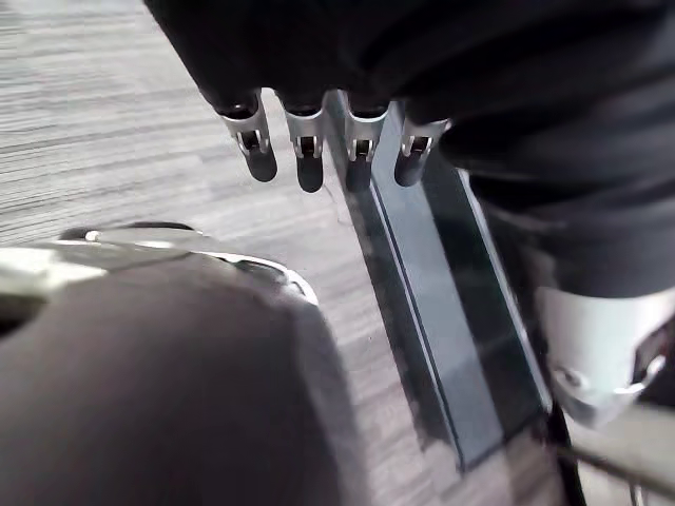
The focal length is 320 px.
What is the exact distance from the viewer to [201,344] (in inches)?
5.69

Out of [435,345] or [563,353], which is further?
[435,345]

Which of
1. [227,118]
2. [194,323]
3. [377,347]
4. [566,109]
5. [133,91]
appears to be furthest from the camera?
[377,347]

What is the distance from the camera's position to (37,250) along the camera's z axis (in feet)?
0.601

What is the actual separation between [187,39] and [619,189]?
0.299ft

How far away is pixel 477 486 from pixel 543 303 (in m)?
0.877

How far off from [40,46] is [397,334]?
2.664 feet

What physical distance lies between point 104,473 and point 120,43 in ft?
2.291

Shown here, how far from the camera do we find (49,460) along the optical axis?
94 mm

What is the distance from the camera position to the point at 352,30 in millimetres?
59

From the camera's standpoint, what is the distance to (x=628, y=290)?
7.4 cm

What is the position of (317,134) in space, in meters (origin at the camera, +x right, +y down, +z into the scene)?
(-0.013, -0.054, 0.136)

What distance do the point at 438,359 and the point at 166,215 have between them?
0.557 metres

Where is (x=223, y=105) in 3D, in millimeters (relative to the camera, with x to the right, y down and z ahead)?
(-38, -48, 99)

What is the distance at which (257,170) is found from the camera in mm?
145

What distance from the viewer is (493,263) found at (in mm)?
673

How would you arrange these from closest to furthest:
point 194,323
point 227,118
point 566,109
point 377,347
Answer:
point 566,109
point 227,118
point 194,323
point 377,347

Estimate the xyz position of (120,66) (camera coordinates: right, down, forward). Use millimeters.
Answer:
(-386, -331, 542)

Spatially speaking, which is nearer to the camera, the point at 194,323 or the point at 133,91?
the point at 194,323

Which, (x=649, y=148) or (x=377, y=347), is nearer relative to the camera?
(x=649, y=148)

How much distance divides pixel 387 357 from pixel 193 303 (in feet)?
1.971

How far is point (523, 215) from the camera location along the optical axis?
0.235 feet

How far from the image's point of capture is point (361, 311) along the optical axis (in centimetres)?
68.9
